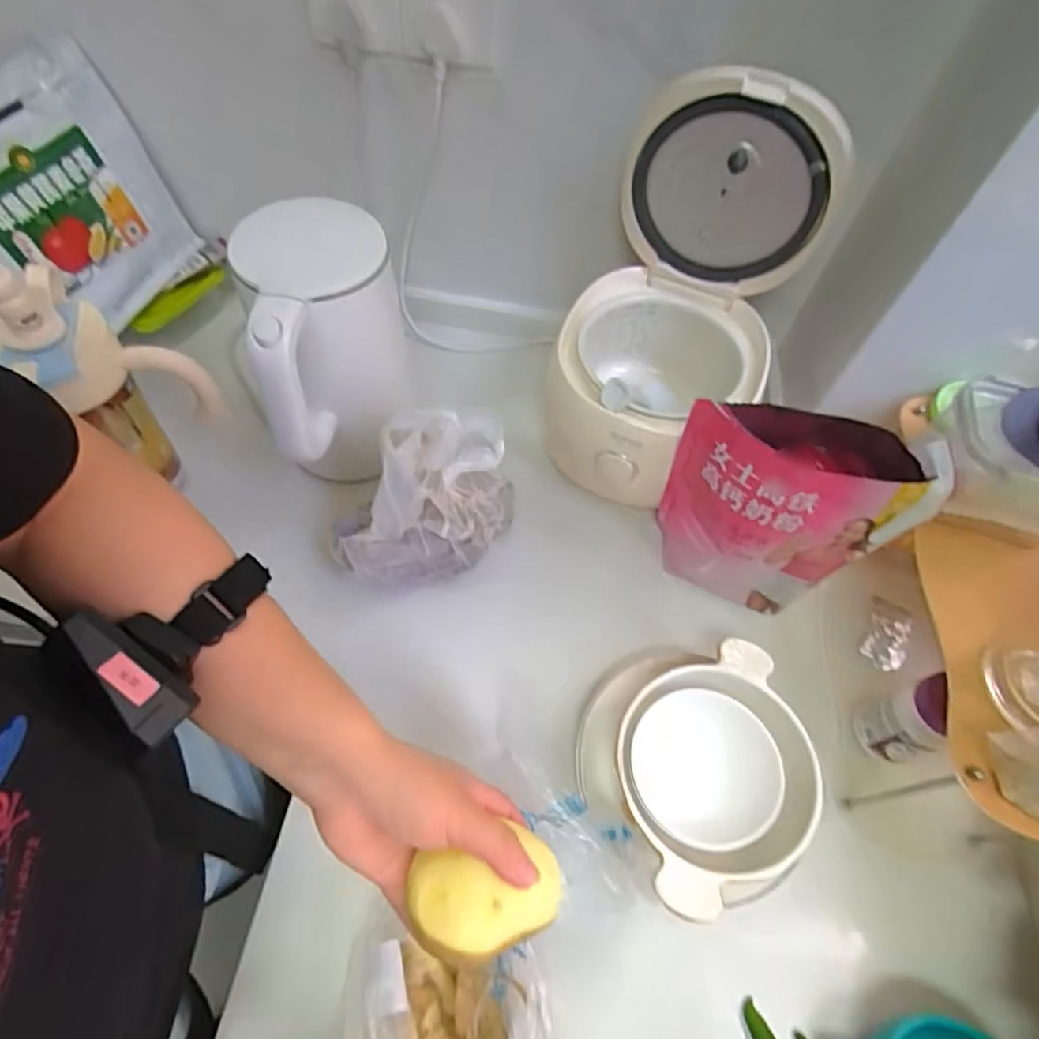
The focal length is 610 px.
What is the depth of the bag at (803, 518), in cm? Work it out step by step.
Opposite edges: (658, 506), (939, 506)
Physical size ≈ 26.3 cm
Size in the image = 939 - 658 = 281 px
Distance = focal length * physical size / size in the image = 610 * 26.3 / 281 = 57.1 cm
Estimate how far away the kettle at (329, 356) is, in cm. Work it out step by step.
Opposite edges: (306, 196), (336, 481)
Physical size ≈ 28.1 cm
Size in the image = sqrt((336 - 306)^2 + (481 - 196)^2) = 287 px
Distance = focal length * physical size / size in the image = 610 * 28.1 / 287 = 59.7 cm
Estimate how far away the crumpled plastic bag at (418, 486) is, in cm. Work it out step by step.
Opposite edges: (341, 526), (509, 525)
Physical size ≈ 15.4 cm
Size in the image = sqrt((509 - 341)^2 + (526 - 525)^2) = 168 px
Distance = focal length * physical size / size in the image = 610 * 15.4 / 168 = 55.9 cm
